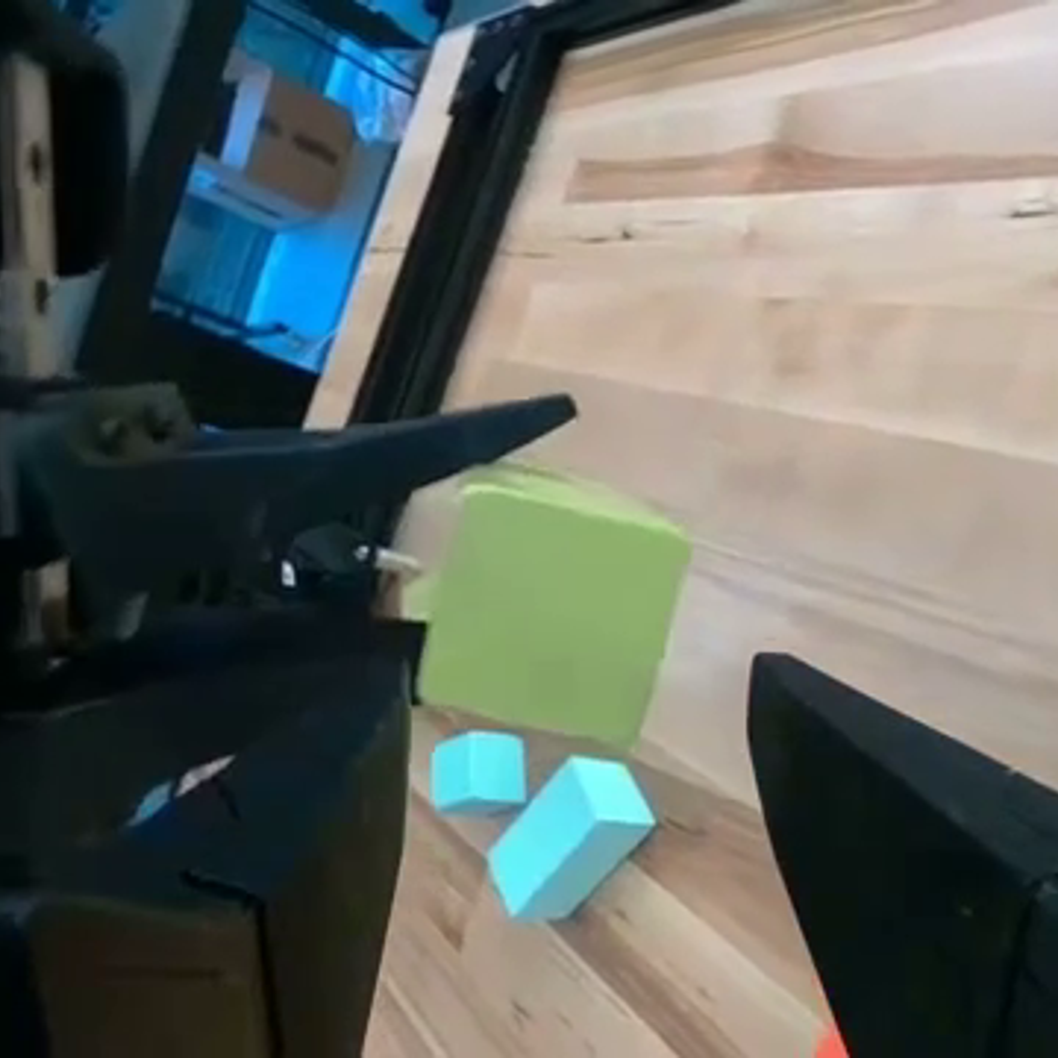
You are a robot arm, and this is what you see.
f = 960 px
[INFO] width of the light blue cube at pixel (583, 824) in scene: 39 mm.
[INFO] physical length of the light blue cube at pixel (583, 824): 69 mm.
